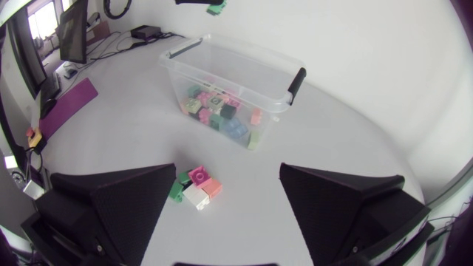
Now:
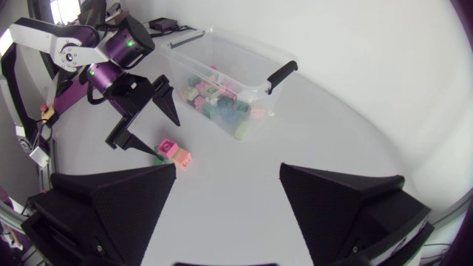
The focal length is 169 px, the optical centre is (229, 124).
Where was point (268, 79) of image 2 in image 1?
[289, 90]
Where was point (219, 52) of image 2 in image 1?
[218, 59]
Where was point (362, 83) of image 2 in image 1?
[356, 82]
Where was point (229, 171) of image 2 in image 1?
[247, 183]
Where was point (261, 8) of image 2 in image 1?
[252, 12]
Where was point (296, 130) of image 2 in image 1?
[302, 133]
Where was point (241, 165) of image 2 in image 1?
[257, 175]
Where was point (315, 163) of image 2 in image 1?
[324, 163]
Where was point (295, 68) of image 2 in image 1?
[305, 74]
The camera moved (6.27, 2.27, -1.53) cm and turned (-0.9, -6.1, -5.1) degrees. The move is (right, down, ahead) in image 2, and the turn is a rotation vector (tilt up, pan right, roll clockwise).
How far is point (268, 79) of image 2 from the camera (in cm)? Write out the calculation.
Match in image 1: (289, 90)
Lens distortion: small
Corrected for the turn = (289, 90) rotated by (0.9, 6.1, 5.1) degrees = (313, 92)
Parallax in x = 313 - 268 = 45 px
Pixels from centre = 313 - 229 = 84 px
Depth = (focal length · move right - pixels from centre · move ahead) / parallax = (169 · 6.27 - 84 · (-1.53)) / 45 = (1059.63 - (-128.52)) / 45 = 1188.15 / 45 = 26.4 cm
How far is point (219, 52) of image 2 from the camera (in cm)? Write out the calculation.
Match in image 1: (218, 59)
Lens distortion: too large to triangulate
Estimated depth ≈ 45.9 cm
